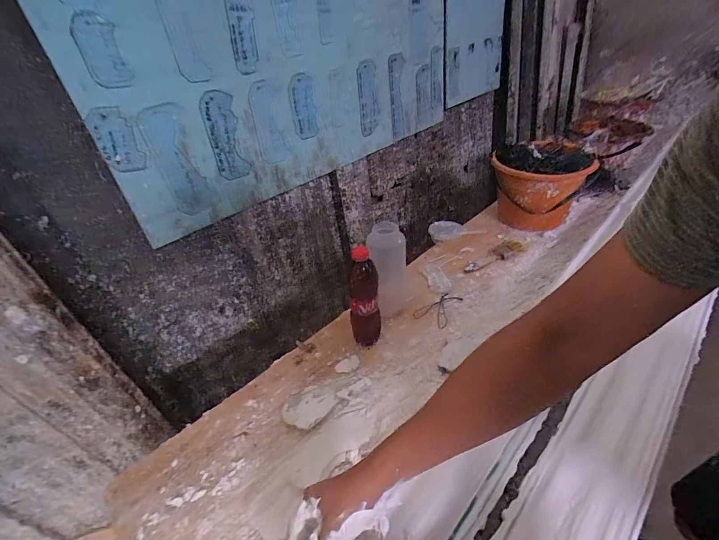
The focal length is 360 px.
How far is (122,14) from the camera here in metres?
0.681

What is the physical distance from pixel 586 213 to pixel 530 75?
3.461ft

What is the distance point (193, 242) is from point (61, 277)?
0.309 meters

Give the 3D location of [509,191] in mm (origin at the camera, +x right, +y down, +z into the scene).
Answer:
(444, -233, 1055)

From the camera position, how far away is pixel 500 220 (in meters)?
1.090

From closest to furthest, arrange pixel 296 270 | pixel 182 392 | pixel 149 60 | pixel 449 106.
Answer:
pixel 149 60 < pixel 182 392 < pixel 296 270 < pixel 449 106

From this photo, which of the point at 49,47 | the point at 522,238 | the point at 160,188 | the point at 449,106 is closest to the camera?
the point at 49,47

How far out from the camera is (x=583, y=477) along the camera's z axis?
1.564ft

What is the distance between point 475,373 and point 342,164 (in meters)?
1.007

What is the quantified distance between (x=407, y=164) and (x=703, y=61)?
1491mm

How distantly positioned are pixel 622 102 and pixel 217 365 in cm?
183.1

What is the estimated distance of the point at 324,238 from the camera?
1.388 m

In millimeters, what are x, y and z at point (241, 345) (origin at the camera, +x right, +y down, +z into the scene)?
(-426, 274, 1284)

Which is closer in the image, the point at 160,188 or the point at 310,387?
the point at 310,387

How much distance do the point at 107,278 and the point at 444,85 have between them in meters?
1.414

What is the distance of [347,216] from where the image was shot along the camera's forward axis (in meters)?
1.392

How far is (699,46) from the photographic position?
5.284ft

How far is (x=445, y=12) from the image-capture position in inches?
55.29

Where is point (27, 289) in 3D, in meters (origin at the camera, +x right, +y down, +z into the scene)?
(-0.489, 0.028, 0.523)

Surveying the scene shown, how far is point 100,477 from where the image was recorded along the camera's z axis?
853 millimetres

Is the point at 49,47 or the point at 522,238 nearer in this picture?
the point at 49,47

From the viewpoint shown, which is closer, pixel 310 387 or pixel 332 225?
pixel 310 387

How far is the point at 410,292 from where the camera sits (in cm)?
88.0
